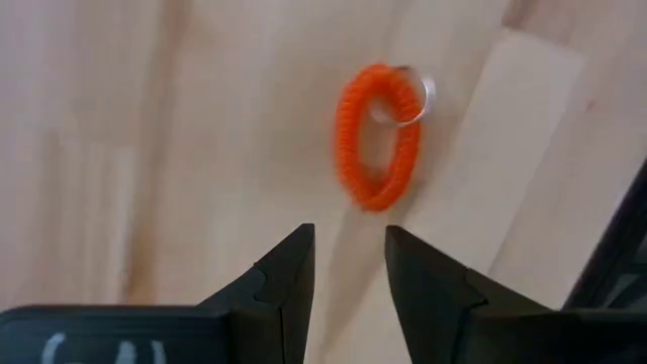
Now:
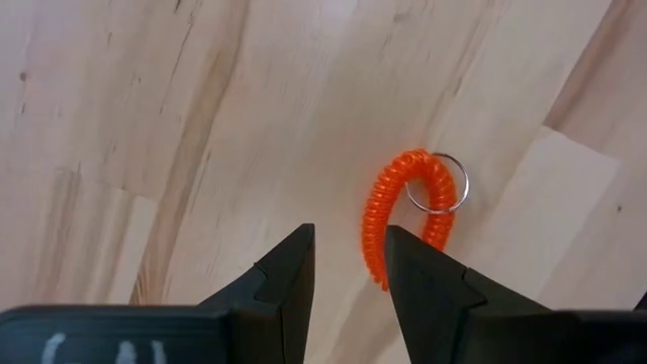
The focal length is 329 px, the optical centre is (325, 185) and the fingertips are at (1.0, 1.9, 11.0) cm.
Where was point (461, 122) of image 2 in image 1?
[419, 33]
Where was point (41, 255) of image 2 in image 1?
[40, 222]
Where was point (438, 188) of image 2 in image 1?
[403, 104]
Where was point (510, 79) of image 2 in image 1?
out of view
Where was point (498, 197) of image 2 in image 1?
[465, 108]
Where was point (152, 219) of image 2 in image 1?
[133, 170]
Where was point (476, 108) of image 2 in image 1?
[432, 17]
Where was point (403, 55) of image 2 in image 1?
out of view
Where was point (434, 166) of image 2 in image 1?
[395, 79]
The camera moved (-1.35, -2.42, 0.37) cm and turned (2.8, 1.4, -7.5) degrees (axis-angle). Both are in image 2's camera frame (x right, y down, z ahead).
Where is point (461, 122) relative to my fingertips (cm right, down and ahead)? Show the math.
Same point in image 1: (419, 33)
Lens distortion: small
Corrected for the turn = (419, 33) rotated by (-2.8, -1.4, 7.5) degrees = (426, 66)
Parallax in y = 66 - 122 = -56 px
Pixels from centre = 66 - 185 = -119 px
Depth = (focal length · move down - pixels from centre · move ahead) / parallax = (329 · (-2.42) - (-119) · 0.37) / (-56) = (-796.18 - (-44.03)) / (-56) = -752.15 / (-56) = 13.4 cm
Right of the camera = (x - centre x) · depth / focal length = (461 - 325) · 13.4 / 329 = 5.5 cm
Down from the camera = (y - centre y) · depth / focal length = (122 - 185) · 13.4 / 329 = -2.6 cm
Offset = (right, down, depth) - fingertips = (5.5, -2.6, 13.4) - (1.0, 1.9, 11.0) = (4.5, -4.5, 2.4) cm
Between the fingers? no
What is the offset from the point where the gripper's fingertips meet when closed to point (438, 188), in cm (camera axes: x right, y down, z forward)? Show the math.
Same point in image 1: (403, 104)
Lens distortion: small
Corrected for the turn = (403, 104) rotated by (-2.8, -1.4, 7.5) degrees = (403, 131)
Parallax in y = 131 - 188 = -57 px
Pixels from centre = 131 - 185 = -54 px
Depth = (focal length · move down - pixels from centre · move ahead) / parallax = (329 · (-2.42) - (-54) · 0.37) / (-57) = (-796.18 - (-19.98)) / (-57) = -776.2 / (-57) = 13.6 cm
Right of the camera = (x - centre x) · depth / focal length = (438 - 325) · 13.6 / 329 = 4.7 cm
Down from the camera = (y - centre y) · depth / focal length = (188 - 185) · 13.6 / 329 = 0.1 cm
Offset = (right, down, depth) - fingertips = (4.7, 0.1, 13.6) - (1.0, 1.9, 11.0) = (3.7, -1.8, 2.6) cm
Between the fingers? no
